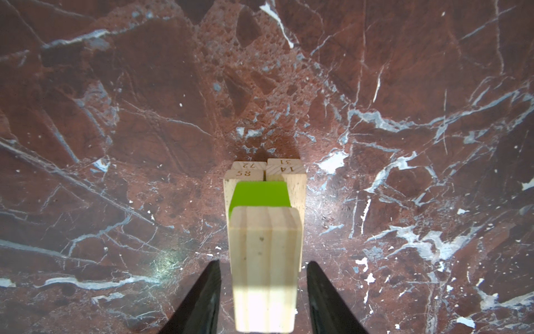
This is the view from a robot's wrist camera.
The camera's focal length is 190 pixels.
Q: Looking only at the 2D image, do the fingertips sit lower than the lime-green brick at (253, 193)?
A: Yes.
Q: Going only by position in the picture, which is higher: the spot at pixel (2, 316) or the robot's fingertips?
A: The robot's fingertips.
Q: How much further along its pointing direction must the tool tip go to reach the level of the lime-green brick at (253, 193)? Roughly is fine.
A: 2 centimetres.
